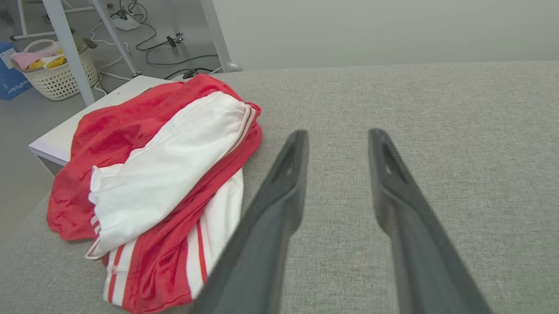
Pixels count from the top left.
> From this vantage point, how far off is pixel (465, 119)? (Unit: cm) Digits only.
30.0
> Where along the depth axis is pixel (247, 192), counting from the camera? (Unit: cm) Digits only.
29.4
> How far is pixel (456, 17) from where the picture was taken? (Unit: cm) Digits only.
53.6
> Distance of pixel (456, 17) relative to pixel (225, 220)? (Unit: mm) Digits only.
572
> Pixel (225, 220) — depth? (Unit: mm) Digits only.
257
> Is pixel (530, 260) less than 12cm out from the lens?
no
